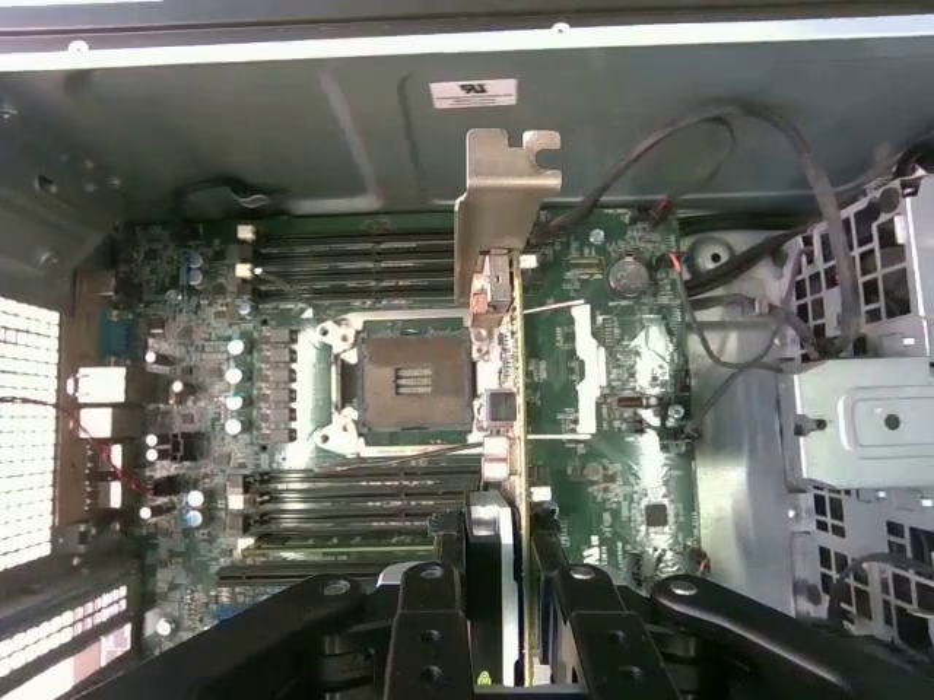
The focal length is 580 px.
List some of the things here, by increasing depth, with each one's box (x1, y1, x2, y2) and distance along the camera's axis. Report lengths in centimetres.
- black cable: [531, 104, 862, 353]; 22.4 cm
- black cable: [893, 134, 934, 178]; 25.8 cm
- black cable: [827, 553, 934, 629]; 27.5 cm
- black cable: [0, 395, 143, 491]; 28.3 cm
- black cable: [676, 251, 804, 438]; 28.4 cm
- black memory slot: [217, 560, 394, 588]; 28.8 cm
- black cable: [169, 175, 273, 226]; 28.9 cm
- black memory slot: [250, 515, 428, 537]; 29.0 cm
- black memory slot: [255, 481, 471, 503]; 29.1 cm
- black memory slot: [254, 494, 464, 521]; 29.1 cm
- black memory slot: [257, 458, 480, 483]; 29.3 cm
- black memory slot: [247, 470, 479, 493]; 29.3 cm
- black cable: [649, 118, 737, 228]; 29.7 cm
- cpu socket: [358, 332, 473, 432]; 29.9 cm
- green motherboard: [101, 210, 698, 653]; 30.0 cm
- black cable: [690, 293, 822, 360]; 31.1 cm
- black cable: [684, 226, 810, 298]; 31.7 cm
- black cable: [677, 211, 808, 239]; 32.1 cm

